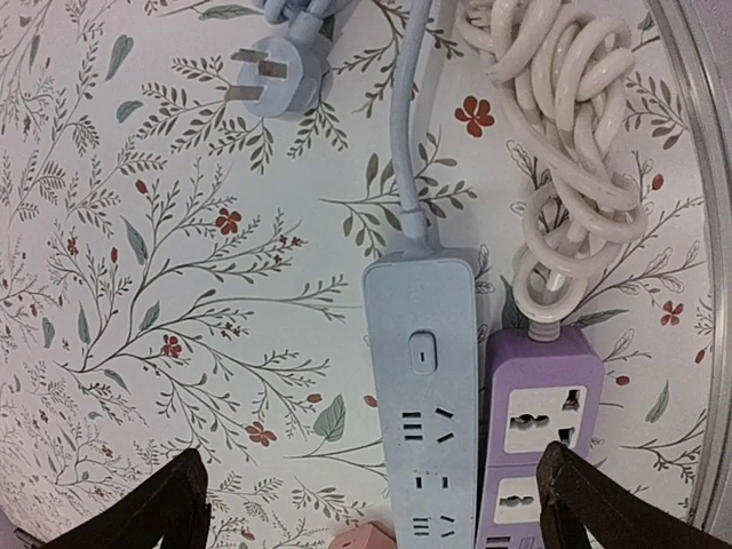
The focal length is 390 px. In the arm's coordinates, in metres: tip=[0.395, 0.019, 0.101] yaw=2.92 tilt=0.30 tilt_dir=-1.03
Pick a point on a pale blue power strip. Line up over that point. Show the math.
Pale blue power strip: pixel (423, 389)
Going straight down, the gripper lands at: (404, 366)
Offset right in the picture ≈ 0.008 m
Offset up in the picture ≈ -0.011 m
Picture right, in the arm's axes = (cos(yaw), sin(yaw)) = (cos(2.92), sin(2.92)) = (-0.976, 0.220)
Picture up, in the arm's axes = (-sin(yaw), cos(yaw)) = (-0.220, -0.976)
Move = offset right × picture right + offset up × picture up = 0.008 × (-0.976, 0.220) + (-0.011) × (-0.220, -0.976) = (-0.005, 0.012) m
New position = tip + move = (0.395, 0.019) + (-0.005, 0.012) = (0.390, 0.031) m
Length of the move = √((-0.005)² + 0.012²) = 0.013 m
Lined up before moving (within 0.02 m)? 0.013 < 0.02, so yes
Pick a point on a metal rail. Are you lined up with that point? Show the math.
Metal rail: pixel (700, 172)
Going straight down, the gripper lands at: (404, 366)
Offset right in the picture ≈ 0.142 m
Offset up in the picture ≈ 0.084 m
Picture right, in the arm's axes = (cos(yaw), sin(yaw)) = (cos(2.92), sin(2.92)) = (-0.976, 0.220)
Picture up, in the arm's axes = (-sin(yaw), cos(yaw)) = (-0.220, -0.976)
Move = offset right × picture right + offset up × picture up = 0.142 × (-0.976, 0.220) + 0.084 × (-0.220, -0.976) = (-0.157, -0.051) m
New position = tip + move = (0.395, 0.019) + (-0.157, -0.051) = (0.238, -0.032) m
Length of the move = √((-0.157)² + (-0.051)²) = 0.165 m
Lined up (within 0.02 m)? 0.165 ≥ 0.02, so no
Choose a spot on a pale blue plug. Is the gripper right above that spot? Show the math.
Pale blue plug: pixel (270, 78)
Going straight down, the gripper lands at: (404, 366)
Offset right in the picture ≈ -0.053 m
Offset up in the picture ≈ 0.119 m
Picture right, in the arm's axes = (cos(yaw), sin(yaw)) = (cos(2.92), sin(2.92)) = (-0.976, 0.220)
Picture up, in the arm's axes = (-sin(yaw), cos(yaw)) = (-0.220, -0.976)
Move = offset right × picture right + offset up × picture up = -0.053 × (-0.976, 0.220) + 0.119 × (-0.220, -0.976) = (0.026, -0.128) m
New position = tip + move = (0.395, 0.019) + (0.026, -0.128) = (0.421, -0.109) m
Length of the move = √(0.026² + (-0.128)²) = 0.131 m
Lined up (within 0.02 m)? 0.131 ≥ 0.02, so no
